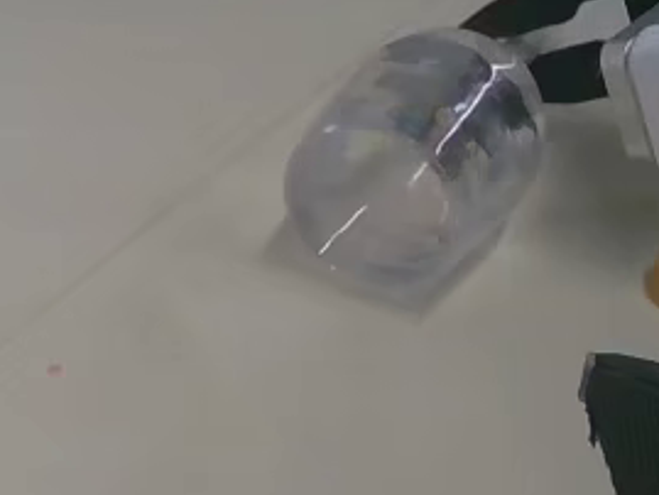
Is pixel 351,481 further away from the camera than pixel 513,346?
nope
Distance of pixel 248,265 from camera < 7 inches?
nope
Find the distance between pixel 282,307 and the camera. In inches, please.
The camera is 12.4 inches from pixel 282,307.
